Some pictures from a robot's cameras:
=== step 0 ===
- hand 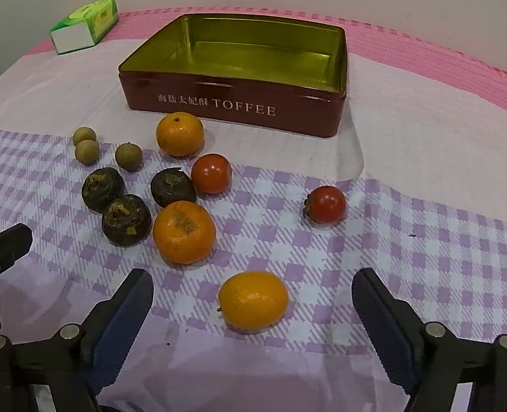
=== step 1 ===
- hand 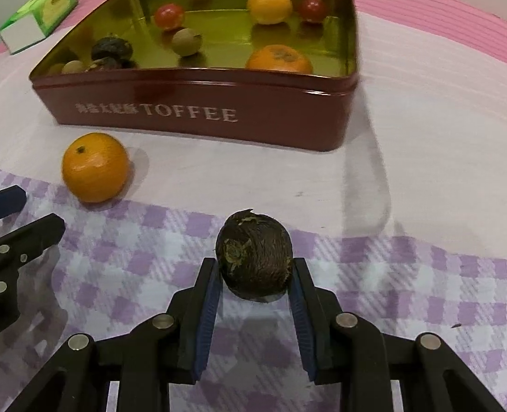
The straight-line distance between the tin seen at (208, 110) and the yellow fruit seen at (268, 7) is 13.7 centimeters.
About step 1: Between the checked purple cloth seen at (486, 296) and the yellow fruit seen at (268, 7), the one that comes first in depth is the checked purple cloth.
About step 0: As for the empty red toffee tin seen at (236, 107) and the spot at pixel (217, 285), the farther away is the empty red toffee tin seen at (236, 107).
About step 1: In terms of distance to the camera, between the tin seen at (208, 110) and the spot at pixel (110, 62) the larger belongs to the spot at pixel (110, 62).
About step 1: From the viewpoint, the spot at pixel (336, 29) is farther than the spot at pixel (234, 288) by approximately 10.6 centimeters.
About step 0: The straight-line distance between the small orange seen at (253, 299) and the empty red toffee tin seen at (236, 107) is 17.8 centimeters.
